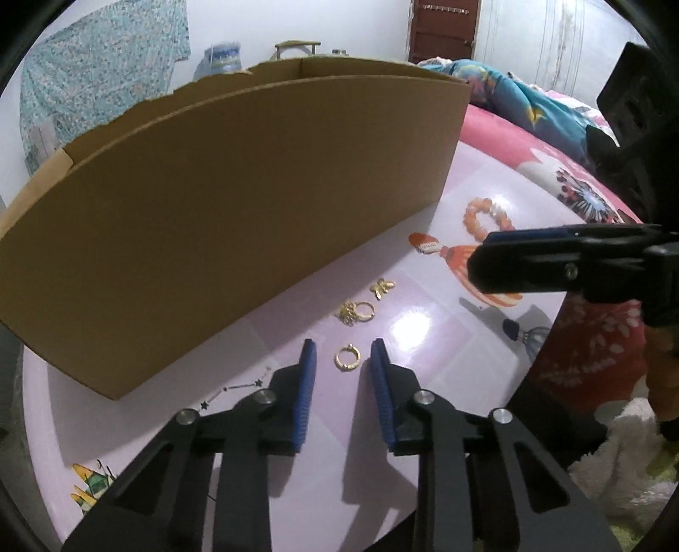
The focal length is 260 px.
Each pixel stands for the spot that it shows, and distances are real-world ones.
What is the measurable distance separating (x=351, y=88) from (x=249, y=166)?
51 mm

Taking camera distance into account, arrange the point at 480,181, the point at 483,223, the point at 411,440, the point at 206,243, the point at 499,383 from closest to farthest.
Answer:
the point at 411,440 < the point at 206,243 < the point at 499,383 < the point at 483,223 < the point at 480,181

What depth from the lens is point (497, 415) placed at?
65 mm

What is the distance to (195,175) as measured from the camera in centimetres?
6.9

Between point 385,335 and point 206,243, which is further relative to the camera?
point 385,335

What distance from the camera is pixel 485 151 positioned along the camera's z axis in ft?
0.906

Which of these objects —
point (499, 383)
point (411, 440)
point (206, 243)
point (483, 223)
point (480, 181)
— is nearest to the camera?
point (411, 440)

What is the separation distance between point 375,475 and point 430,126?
18.8 cm

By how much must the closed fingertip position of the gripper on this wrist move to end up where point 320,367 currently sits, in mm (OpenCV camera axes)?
(-10, 5, -7)

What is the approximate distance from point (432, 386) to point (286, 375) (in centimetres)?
7.3

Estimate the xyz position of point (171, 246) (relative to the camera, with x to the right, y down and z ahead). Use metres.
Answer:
(-0.060, -0.015, 0.079)

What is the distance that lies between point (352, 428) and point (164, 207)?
0.116 metres

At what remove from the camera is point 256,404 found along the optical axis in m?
0.073

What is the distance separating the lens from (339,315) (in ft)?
0.465

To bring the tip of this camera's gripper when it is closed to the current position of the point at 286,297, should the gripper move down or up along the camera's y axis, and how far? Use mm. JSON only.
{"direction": "up", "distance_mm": 29}

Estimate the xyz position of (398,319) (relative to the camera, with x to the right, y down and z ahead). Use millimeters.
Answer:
(32, 18, 142)

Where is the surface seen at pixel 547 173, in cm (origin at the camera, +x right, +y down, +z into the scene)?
(26.4, -14.3, 23.1)

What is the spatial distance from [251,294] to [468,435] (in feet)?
0.382

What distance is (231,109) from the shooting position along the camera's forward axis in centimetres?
6.1

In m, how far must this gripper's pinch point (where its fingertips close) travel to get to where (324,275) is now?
0.051

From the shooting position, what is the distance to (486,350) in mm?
130

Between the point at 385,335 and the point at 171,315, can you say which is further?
the point at 385,335

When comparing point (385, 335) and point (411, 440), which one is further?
point (385, 335)

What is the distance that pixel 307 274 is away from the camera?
6.10 inches

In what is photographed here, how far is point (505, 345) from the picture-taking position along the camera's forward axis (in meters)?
0.132

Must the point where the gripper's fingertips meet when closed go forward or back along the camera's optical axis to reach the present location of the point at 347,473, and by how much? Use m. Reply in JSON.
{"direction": "back", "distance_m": 0.037}

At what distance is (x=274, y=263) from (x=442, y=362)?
0.100 m
